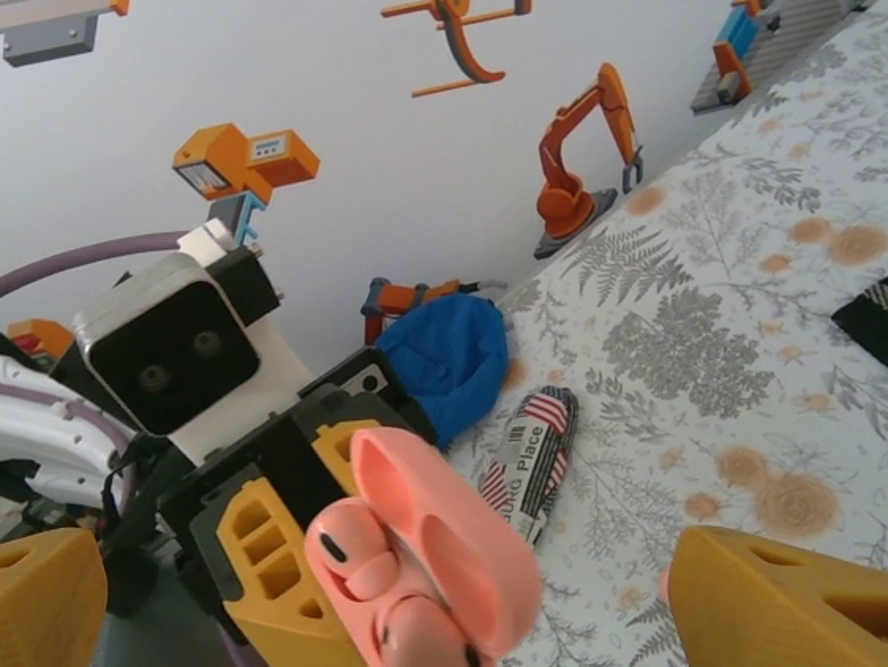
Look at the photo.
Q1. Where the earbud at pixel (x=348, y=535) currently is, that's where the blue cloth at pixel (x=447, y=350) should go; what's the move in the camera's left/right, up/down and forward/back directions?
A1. Left: 78 millimetres, down: 25 millimetres and back: 552 millimetres

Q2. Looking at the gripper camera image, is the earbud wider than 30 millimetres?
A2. No

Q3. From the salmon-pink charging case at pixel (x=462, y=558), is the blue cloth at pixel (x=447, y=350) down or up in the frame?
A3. Up

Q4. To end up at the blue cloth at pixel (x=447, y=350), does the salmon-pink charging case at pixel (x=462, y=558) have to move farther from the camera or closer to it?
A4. Farther

